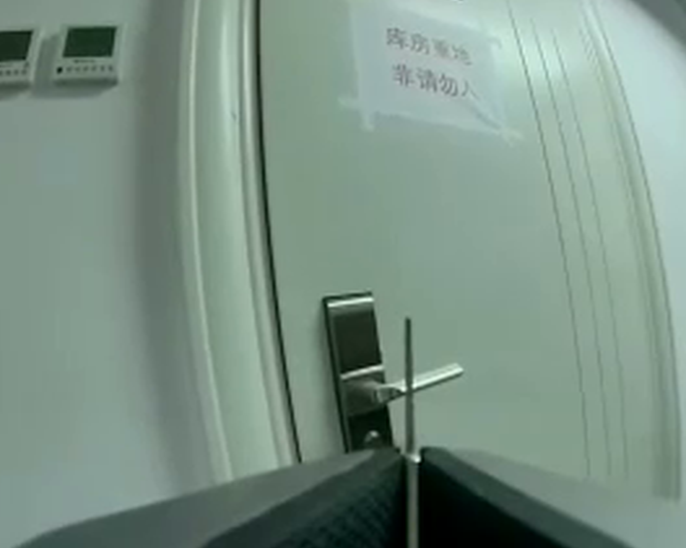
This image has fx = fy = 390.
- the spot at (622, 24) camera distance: 98 cm
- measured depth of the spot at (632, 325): 76 cm
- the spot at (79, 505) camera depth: 37 cm
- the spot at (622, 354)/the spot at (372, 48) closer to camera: the spot at (372, 48)
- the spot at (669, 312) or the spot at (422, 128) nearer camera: the spot at (422, 128)
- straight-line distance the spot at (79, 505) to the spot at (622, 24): 176 cm
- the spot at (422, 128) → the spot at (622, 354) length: 66 cm
